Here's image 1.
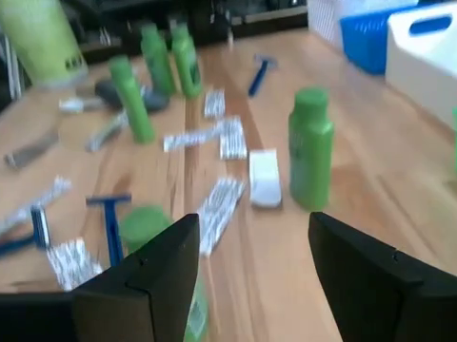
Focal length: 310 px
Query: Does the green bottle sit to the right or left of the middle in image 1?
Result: Right.
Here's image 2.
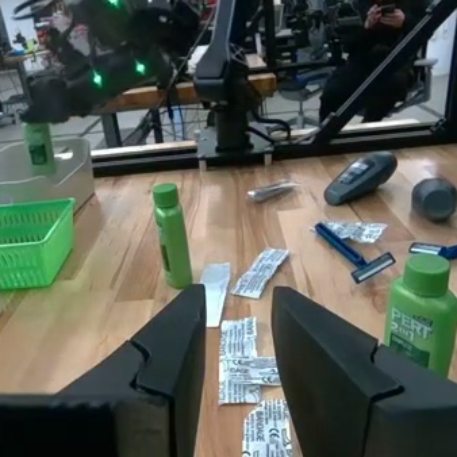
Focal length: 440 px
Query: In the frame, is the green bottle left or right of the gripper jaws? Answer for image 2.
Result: Right.
